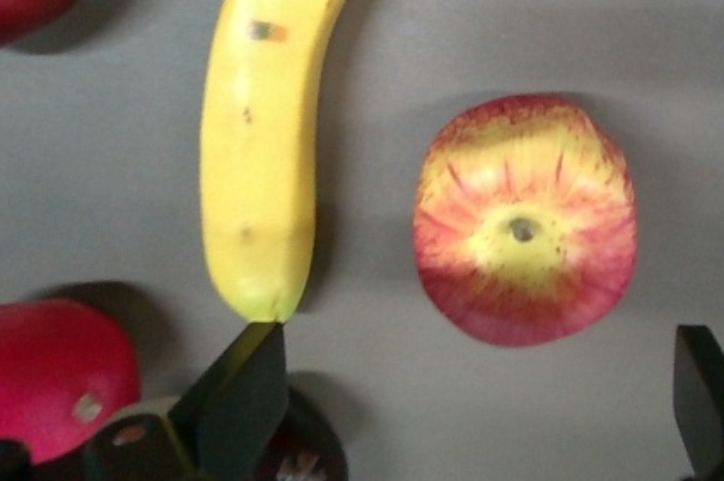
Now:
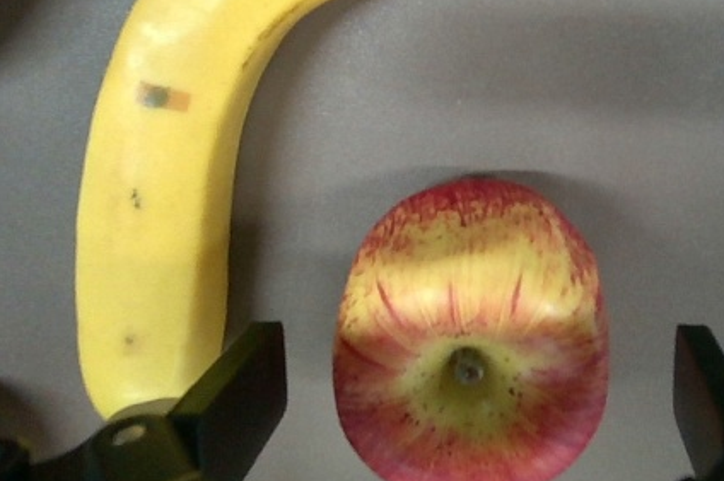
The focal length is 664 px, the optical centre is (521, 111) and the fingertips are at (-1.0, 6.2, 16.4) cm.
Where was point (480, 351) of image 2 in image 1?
[531, 218]
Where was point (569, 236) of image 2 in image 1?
[601, 133]
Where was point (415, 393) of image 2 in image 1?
[481, 252]
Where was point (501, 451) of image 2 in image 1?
[551, 296]
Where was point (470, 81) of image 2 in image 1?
[511, 18]
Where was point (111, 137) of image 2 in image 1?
[227, 65]
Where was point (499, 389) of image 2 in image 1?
[548, 248]
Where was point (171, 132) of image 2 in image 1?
[273, 59]
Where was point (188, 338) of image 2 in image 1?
[291, 232]
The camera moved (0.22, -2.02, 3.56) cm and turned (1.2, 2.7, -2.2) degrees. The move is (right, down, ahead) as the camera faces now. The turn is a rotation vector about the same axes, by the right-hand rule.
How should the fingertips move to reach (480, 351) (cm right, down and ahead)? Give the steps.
Same point in image 1: (531, 218)
Lens distortion: small
Without the rotation = (531, 218) rotated by (-1.2, -2.7, 2.2) degrees = (495, 232)
Shift in y = 232 - 351 = -119 px
Pixels from centre = 232 - 111 = 121 px
Depth = (focal length × move down - pixels from centre × move ahead) / shift = (664 × (-2.02) - 121 × 3.56) / (-119) = (-1341.28 - 430.76) / (-119) = -1772.04 / (-119) = 14.9 cm
Right of the camera = (x - centre x) × depth / focal length = (480 - 521) × 14.9 / 664 = -0.9 cm
Down from the camera = (y - centre y) × depth / focal length = (351 - 111) × 14.9 / 664 = 5.4 cm
Offset = (right, down, depth) - fingertips = (-0.9, 5.4, 14.9) - (-1.0, 6.2, 16.4) = (0.1, -0.8, -1.5) cm
Between the fingers? yes
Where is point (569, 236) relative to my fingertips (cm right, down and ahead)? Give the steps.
Same point in image 1: (601, 133)
Lens distortion: small
Without the rotation = (601, 133) rotated by (-1.2, -2.7, 2.2) degrees = (568, 149)
Shift in y = 149 - 236 = -87 px
Pixels from centre = 149 - 111 = 38 px
Depth = (focal length × move down - pixels from centre × move ahead) / shift = (664 × (-2.02) - 38 × 3.56) / (-87) = (-1341.28 - 135.28) / (-87) = -1476.56 / (-87) = 17.0 cm
Right of the camera = (x - centre x) × depth / focal length = (569 - 521) × 17.0 / 664 = 1.2 cm
Down from the camera = (y - centre y) × depth / focal length = (236 - 111) × 17.0 / 664 = 3.2 cm
Offset = (right, down, depth) - fingertips = (1.2, 3.2, 17.0) - (-1.0, 6.2, 16.4) = (2.2, -3.0, 0.6) cm
Between the fingers? no
